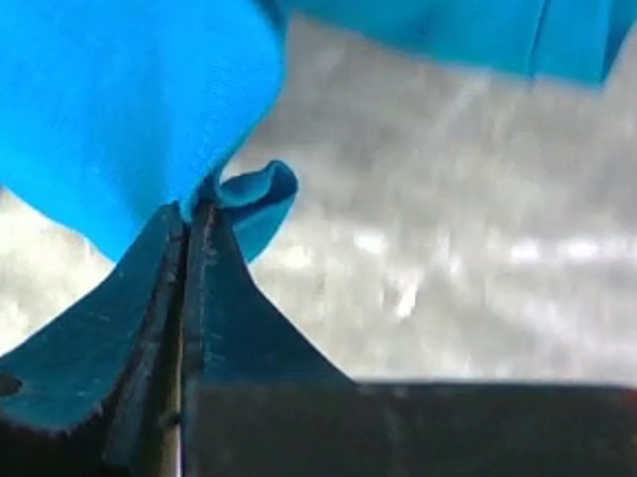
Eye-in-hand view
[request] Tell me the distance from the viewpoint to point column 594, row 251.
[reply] Approximately 20.8cm
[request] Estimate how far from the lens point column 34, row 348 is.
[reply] Approximately 8.6cm
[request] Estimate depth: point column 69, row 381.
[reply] Approximately 7.6cm
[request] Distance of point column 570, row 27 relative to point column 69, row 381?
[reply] Approximately 13.0cm
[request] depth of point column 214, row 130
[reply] Approximately 15.3cm
